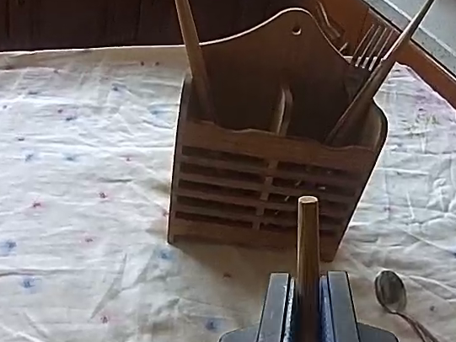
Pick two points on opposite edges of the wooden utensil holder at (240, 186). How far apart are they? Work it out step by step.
Real span ~ 14.5 cm
Edges: (174, 158), (364, 187)
Span in the image = sqrt((364 - 174)**2 + (187 - 158)**2) = 192 px
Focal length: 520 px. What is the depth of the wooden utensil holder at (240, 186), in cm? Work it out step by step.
Distance = focal length * real span / span in the image = 520 * 14.5 / 192 = 39.3 cm
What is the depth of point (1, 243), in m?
0.354
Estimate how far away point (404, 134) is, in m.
0.651
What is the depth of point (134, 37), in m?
1.336
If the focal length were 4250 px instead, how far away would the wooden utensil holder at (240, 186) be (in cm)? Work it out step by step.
Distance = focal length * real span / span in the image = 4250 * 14.5 / 192 = 321.0 cm
